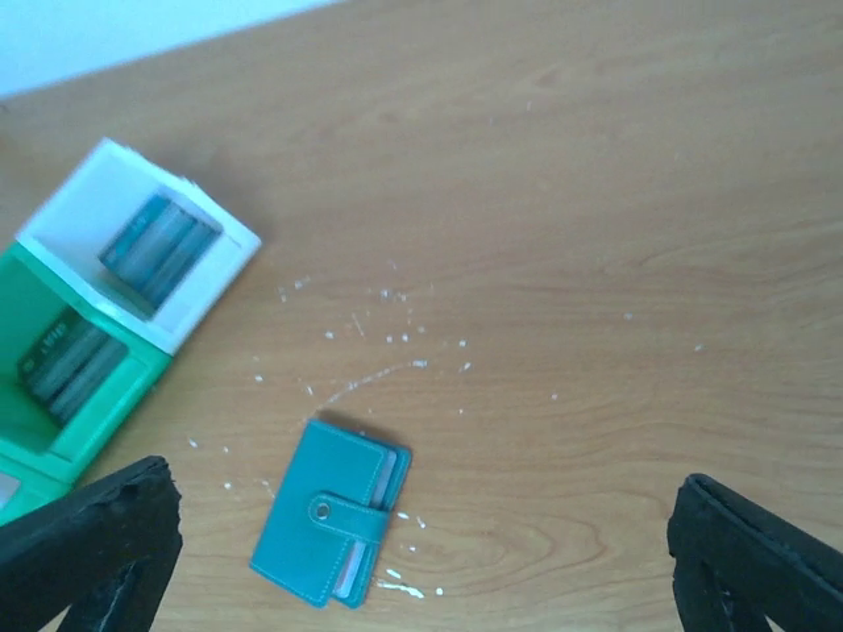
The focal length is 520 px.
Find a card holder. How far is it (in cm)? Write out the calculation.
Position in the image: (329, 512)
Edges: (301, 598), (356, 435)
Span in pixels = √((356 - 301)² + (598 - 435)²) = 172 px
Physical span ≈ 10.7 cm
Depth = focal length × physical span / span in pixels = 520 × 10.7 / 172 = 32.3 cm
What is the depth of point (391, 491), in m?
0.345
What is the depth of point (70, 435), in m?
0.391
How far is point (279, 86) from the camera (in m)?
0.559
